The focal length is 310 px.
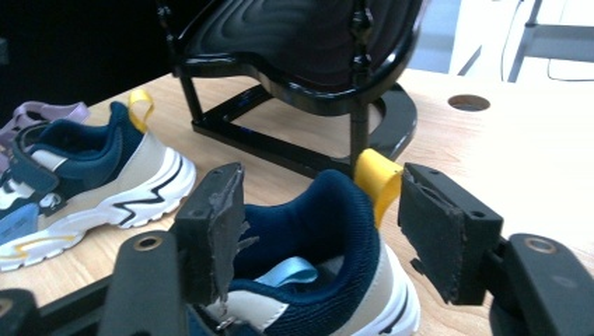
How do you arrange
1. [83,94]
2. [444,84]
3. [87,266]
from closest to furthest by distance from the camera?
[87,266]
[444,84]
[83,94]

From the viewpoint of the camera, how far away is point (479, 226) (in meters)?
0.07

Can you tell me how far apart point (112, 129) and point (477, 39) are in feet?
7.10

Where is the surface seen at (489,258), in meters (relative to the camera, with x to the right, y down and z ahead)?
(0.044, 0.021, 0.068)

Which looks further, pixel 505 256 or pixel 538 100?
pixel 538 100

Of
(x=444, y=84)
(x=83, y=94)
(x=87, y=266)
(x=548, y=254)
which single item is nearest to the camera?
(x=548, y=254)

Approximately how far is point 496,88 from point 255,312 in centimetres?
44.9

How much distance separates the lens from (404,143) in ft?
1.09

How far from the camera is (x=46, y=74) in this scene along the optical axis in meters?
0.60

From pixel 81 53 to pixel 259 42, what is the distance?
53.2 cm

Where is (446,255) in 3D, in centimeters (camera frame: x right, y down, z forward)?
(3.7, 2.2, 7.5)

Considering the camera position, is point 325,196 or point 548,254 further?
point 325,196

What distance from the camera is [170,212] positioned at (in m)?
0.30

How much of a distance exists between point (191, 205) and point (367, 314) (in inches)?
4.60

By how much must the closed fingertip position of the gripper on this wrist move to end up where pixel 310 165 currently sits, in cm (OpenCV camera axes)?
(0.6, -0.8, 20.2)

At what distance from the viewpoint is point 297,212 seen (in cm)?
17.1

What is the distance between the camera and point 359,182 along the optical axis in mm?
147

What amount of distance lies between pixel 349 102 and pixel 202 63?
175 millimetres

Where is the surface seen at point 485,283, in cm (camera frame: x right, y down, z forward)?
(4.4, 2.7, 7.0)

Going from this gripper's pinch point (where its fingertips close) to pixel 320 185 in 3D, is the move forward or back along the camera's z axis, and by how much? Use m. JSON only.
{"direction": "forward", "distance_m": 0.047}

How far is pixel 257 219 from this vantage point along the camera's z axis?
17.0cm

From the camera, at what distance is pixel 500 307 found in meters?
0.07

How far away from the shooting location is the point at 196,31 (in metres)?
0.38

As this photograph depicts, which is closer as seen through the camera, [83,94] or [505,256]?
[505,256]

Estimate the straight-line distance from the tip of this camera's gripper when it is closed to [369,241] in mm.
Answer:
41

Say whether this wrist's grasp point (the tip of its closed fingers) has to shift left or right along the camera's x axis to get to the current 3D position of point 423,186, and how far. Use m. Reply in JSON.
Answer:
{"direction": "right", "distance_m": 0.028}

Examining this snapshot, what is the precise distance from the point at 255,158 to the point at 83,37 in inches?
21.27
